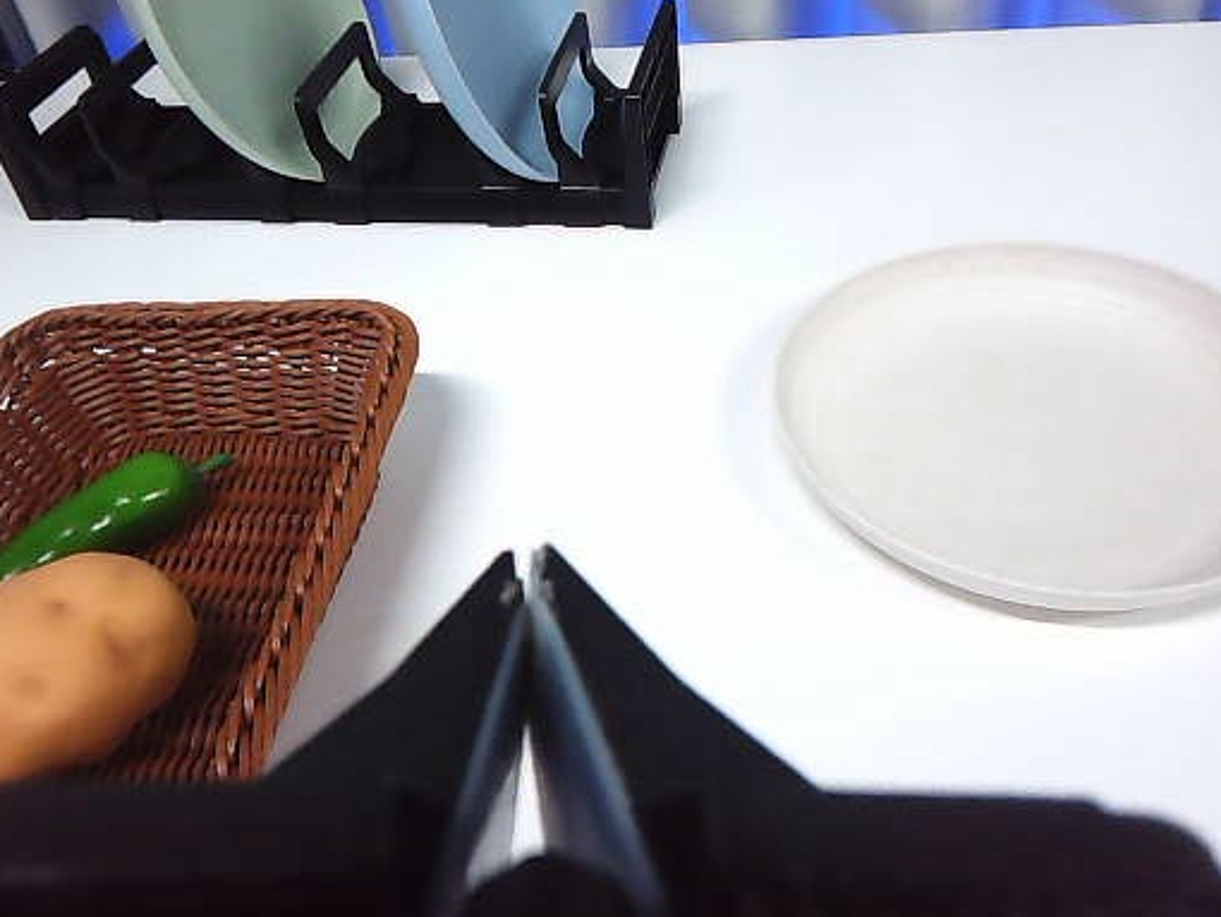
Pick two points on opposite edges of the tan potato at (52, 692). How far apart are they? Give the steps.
Real size ≈ 6.1 cm
Edge pixels: (11, 580), (78, 762)
Size in pixels = sqrt((78 - 11)^2 + (762 - 580)^2) = 194 px
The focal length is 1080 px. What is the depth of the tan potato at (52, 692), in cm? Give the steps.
Depth = focal length * real size / size in pixels = 1080 * 6.1 / 194 = 34.0 cm
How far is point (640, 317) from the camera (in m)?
0.538
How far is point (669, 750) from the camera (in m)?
0.083
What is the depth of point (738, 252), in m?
0.567
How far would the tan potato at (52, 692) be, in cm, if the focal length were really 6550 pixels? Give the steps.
Depth = focal length * real size / size in pixels = 6550 * 6.1 / 194 = 206.0 cm
